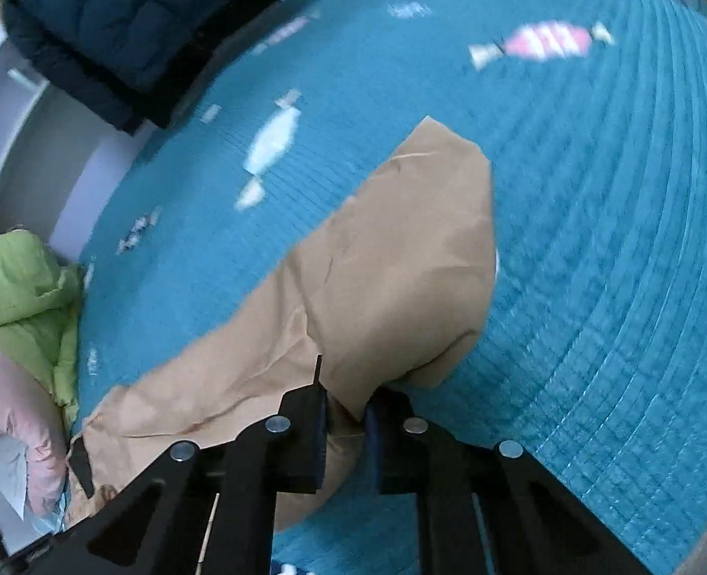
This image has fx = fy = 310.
- Roughly how far is point (390, 555) from point (153, 338) in the actual scene?
- About 318 millimetres apart.
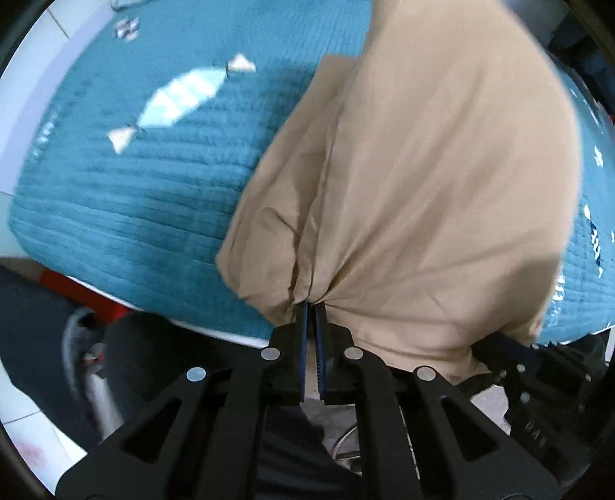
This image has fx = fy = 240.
- Roughly how far is point (331, 279) from point (160, 236) in the actual scene?
- About 157 millimetres apart.
